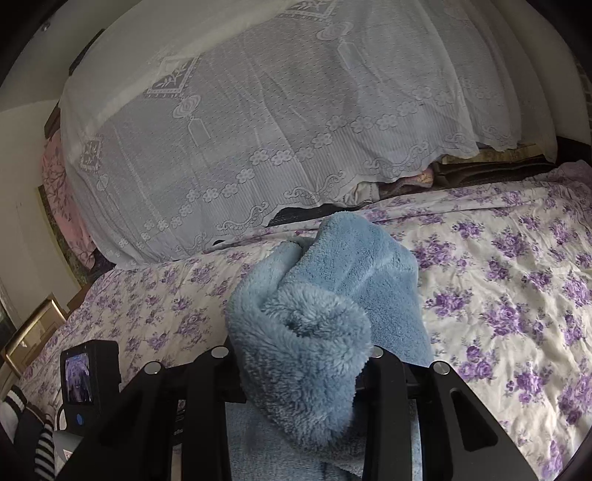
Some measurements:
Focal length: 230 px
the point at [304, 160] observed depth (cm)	55
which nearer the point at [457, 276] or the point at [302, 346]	point at [302, 346]
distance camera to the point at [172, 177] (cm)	59
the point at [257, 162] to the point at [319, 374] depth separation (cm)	50
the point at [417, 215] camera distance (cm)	40
